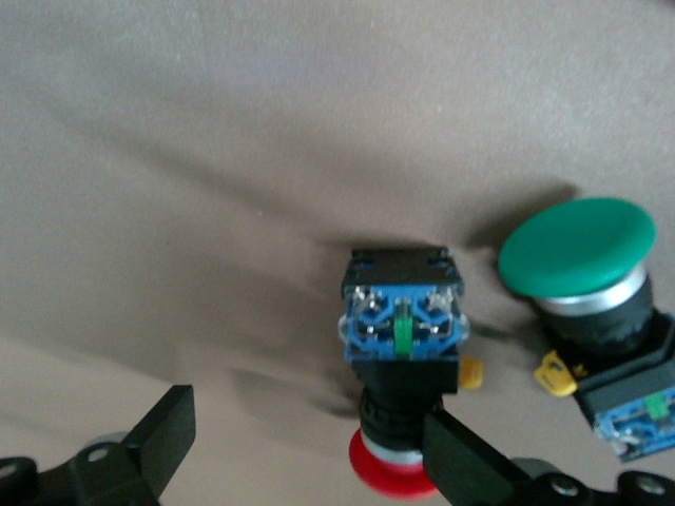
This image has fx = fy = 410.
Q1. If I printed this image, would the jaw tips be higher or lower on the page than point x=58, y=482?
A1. Higher

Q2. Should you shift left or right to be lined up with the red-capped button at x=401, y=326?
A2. Right

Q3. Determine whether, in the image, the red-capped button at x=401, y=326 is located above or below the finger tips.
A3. Above

